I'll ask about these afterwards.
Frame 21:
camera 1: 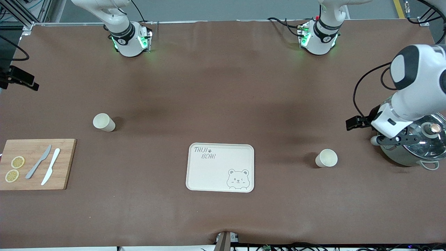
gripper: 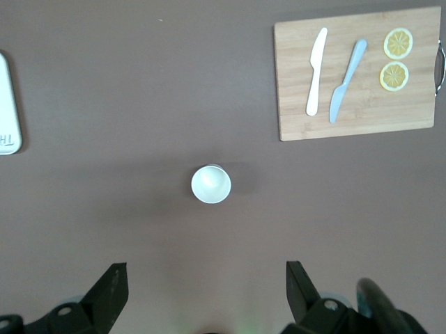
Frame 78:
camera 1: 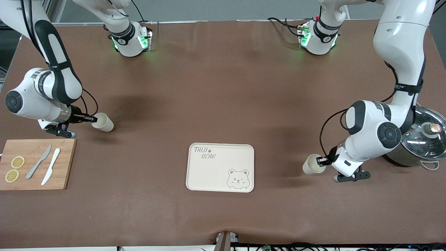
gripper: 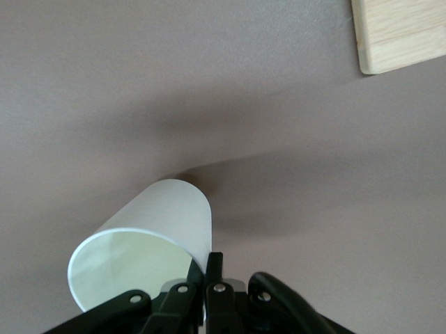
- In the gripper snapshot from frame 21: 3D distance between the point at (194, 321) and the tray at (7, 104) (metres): 0.66
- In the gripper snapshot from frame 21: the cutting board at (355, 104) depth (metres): 0.57
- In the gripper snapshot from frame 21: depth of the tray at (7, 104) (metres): 0.57
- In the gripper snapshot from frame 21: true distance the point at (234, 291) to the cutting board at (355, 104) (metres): 0.52
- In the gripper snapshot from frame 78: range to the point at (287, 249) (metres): 0.23
